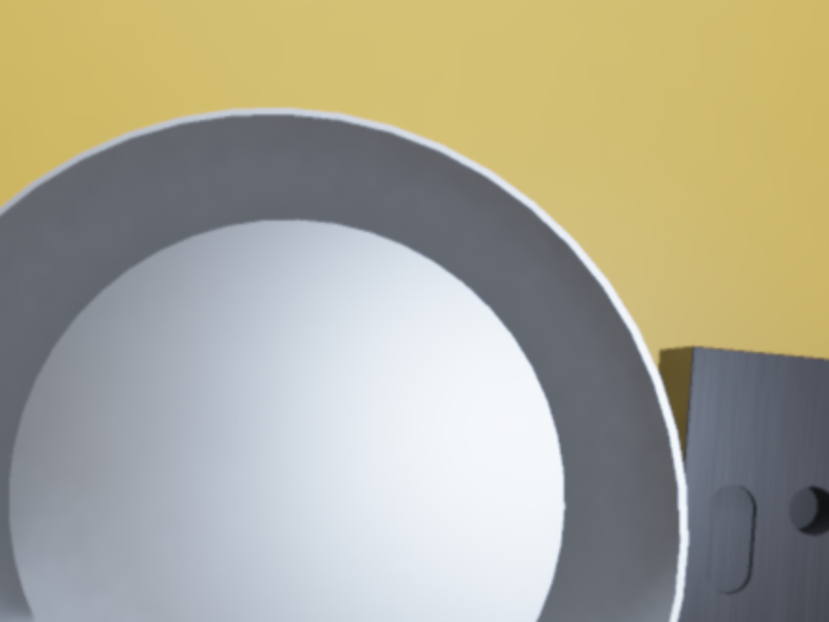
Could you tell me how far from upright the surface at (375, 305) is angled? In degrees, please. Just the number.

90

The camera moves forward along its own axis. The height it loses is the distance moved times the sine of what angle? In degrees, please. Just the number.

87

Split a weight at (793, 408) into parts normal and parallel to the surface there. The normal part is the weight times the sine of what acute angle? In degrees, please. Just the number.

90

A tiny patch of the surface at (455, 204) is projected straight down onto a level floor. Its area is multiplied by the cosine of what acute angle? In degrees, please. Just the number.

81

